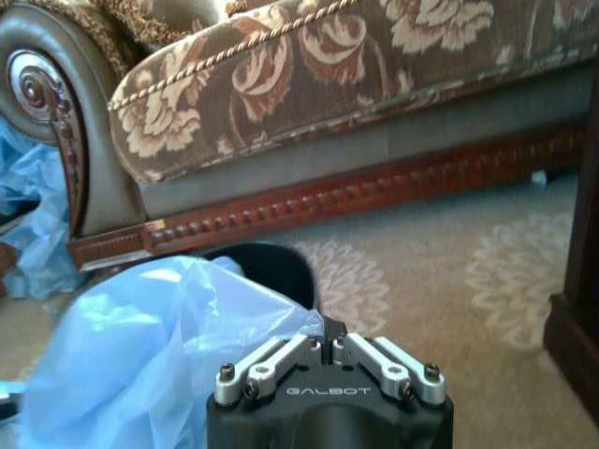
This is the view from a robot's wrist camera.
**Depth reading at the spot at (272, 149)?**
around 0.699 metres

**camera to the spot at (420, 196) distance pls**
around 0.759 metres

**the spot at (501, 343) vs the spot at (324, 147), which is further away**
the spot at (324, 147)

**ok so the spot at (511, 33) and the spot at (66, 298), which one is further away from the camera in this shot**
the spot at (66, 298)

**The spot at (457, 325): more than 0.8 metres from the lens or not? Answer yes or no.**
no

